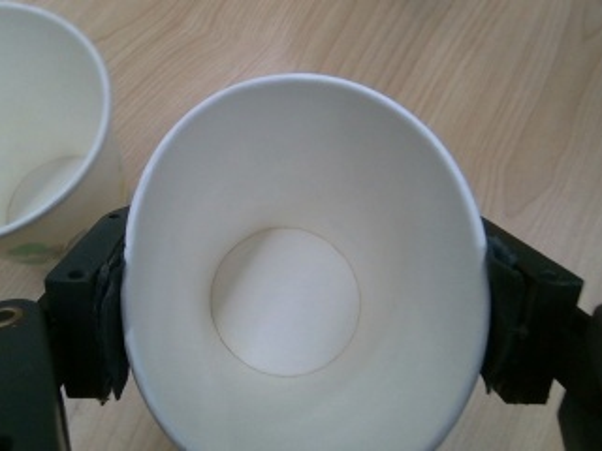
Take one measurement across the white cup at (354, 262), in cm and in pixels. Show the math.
Real size ≈ 6.7 cm
Endpoints: (126, 262), (482, 262)
Apparent size = 482 - 126 = 356 px
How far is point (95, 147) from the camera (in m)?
0.105
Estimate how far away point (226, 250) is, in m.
0.142
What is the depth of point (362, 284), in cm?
12.7
